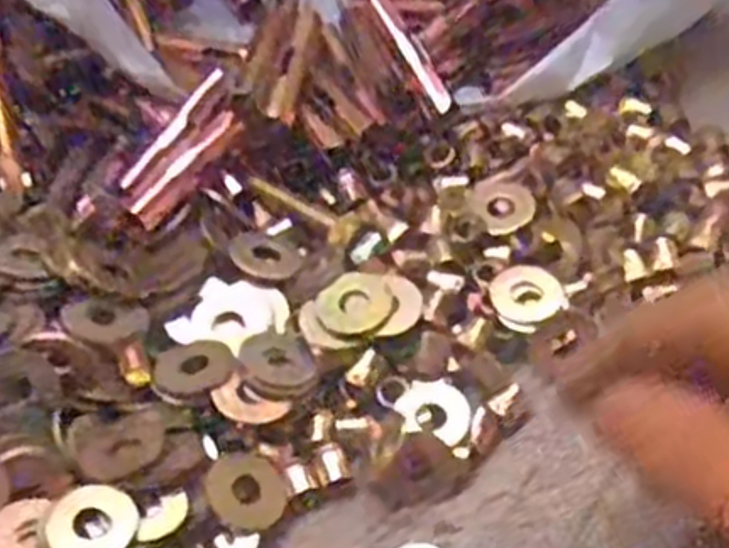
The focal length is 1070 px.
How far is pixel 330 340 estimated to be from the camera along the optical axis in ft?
0.966

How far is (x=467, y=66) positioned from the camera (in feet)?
1.154

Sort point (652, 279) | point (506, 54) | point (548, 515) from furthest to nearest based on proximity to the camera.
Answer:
1. point (506, 54)
2. point (652, 279)
3. point (548, 515)

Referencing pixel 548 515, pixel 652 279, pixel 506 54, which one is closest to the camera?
pixel 548 515

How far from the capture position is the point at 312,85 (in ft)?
1.112

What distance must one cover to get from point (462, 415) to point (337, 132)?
9.8 cm

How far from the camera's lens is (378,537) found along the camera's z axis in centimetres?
27.7

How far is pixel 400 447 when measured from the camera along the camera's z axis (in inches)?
11.30

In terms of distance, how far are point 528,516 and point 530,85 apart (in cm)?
14.6

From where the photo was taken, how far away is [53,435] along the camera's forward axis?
10.81 inches

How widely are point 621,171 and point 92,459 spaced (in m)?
0.172

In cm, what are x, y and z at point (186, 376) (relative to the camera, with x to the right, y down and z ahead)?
(-4.7, 2.7, 28.8)

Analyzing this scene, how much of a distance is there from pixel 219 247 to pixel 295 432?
0.196 ft

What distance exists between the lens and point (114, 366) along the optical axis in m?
0.287

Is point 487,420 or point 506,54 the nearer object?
point 487,420

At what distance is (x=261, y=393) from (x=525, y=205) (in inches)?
3.99

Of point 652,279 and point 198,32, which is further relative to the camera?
point 198,32

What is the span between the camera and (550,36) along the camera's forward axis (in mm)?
347

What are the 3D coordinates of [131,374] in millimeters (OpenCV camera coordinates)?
(-61, 27, 286)

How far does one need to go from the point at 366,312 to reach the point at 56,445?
0.087m

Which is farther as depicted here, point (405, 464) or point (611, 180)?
point (611, 180)

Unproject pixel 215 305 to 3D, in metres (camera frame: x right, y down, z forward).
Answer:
(-0.041, 0.009, 0.306)

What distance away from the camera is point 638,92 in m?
0.354
